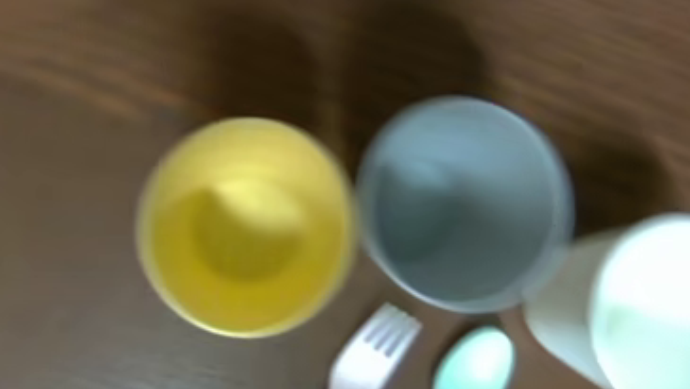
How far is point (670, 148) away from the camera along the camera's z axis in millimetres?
342

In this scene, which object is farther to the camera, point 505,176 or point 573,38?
point 573,38

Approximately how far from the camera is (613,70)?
0.340 metres

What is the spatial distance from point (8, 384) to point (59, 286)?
53mm

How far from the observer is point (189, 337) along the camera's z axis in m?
0.292

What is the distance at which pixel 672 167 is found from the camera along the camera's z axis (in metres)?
0.342

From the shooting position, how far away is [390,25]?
32.1 cm

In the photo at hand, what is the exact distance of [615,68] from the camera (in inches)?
13.40

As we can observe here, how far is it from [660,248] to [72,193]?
0.257 meters

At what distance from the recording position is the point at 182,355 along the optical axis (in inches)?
11.43

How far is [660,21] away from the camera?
0.347 meters

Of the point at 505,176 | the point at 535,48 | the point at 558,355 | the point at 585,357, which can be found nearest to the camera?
the point at 585,357

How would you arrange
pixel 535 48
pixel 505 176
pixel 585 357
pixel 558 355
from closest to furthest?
1. pixel 585 357
2. pixel 505 176
3. pixel 558 355
4. pixel 535 48

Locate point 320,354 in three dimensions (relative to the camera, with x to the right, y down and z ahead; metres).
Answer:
(-0.013, 0.080, 0.302)

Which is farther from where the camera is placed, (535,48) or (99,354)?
(535,48)

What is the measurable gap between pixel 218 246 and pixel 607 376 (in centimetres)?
17.7

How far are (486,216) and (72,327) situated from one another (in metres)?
0.205

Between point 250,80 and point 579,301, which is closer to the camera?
point 579,301

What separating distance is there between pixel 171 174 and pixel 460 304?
11.6cm

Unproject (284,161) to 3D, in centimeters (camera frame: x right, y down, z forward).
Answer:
(-2.6, -1.3, 25.6)

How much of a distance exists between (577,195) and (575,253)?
0.059 m

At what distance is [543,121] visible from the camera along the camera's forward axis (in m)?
0.331

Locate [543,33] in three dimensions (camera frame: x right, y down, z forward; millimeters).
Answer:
(101, -83, 335)
